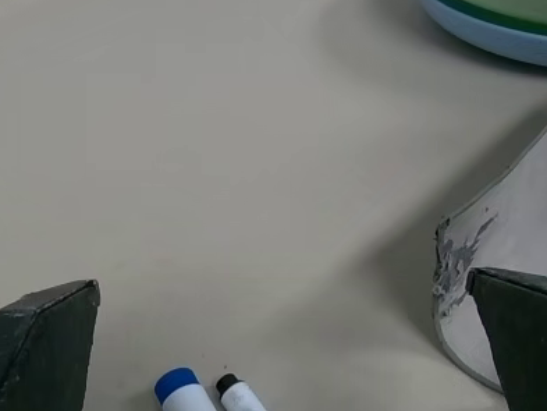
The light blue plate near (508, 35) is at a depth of 27.4cm.
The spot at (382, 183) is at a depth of 22.5cm.
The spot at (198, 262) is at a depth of 19.2cm.
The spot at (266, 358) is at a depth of 16.2cm.
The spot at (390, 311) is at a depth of 17.6cm.
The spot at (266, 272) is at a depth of 18.8cm.
